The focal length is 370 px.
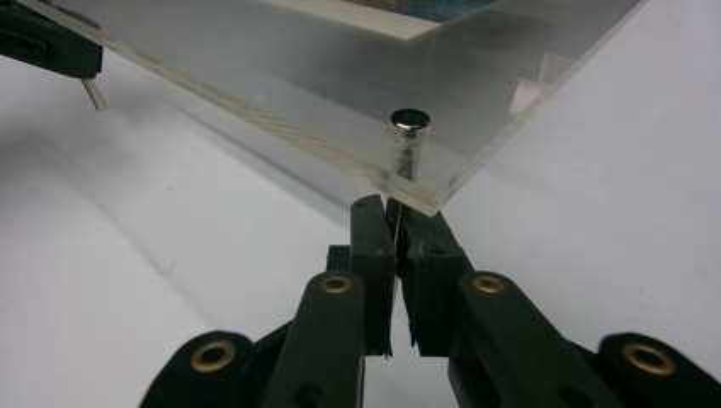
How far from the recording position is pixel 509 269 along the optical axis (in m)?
0.152

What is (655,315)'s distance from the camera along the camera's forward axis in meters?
0.134

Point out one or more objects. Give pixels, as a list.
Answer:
- acrylic panel (340, 77)

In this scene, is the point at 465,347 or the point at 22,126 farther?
the point at 22,126

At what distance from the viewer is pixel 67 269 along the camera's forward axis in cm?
18.4

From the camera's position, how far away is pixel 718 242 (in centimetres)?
14.7

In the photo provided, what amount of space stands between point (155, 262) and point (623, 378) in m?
0.186

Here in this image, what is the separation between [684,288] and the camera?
0.454 feet

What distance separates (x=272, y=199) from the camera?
193 mm

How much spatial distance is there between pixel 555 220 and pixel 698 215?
5.7 cm

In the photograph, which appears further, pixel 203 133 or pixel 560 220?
pixel 203 133

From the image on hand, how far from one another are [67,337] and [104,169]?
0.356 ft

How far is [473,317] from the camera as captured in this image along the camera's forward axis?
0.063m

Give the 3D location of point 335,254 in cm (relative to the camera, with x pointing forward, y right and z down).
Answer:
(9.2, -0.6, 1.2)

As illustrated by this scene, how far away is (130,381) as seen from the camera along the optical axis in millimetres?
146

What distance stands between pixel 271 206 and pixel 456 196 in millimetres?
93

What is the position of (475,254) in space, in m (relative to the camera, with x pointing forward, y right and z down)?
(0.159, 0.050, 0.021)

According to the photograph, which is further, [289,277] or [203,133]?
[203,133]
